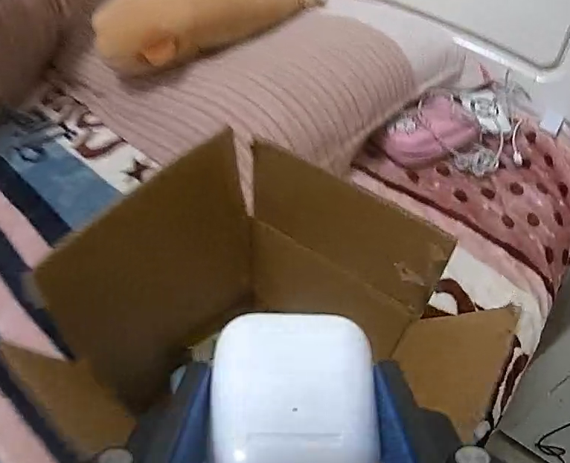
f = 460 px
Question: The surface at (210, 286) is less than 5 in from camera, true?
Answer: no

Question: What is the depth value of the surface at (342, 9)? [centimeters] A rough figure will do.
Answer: 57 cm.

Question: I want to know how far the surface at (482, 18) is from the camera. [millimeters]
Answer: That's 583 mm.

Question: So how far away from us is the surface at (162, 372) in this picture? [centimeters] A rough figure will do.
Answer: I'd estimate 31 cm.

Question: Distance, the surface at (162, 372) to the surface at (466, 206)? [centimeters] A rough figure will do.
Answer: 35 cm

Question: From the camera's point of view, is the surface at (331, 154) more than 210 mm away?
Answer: yes

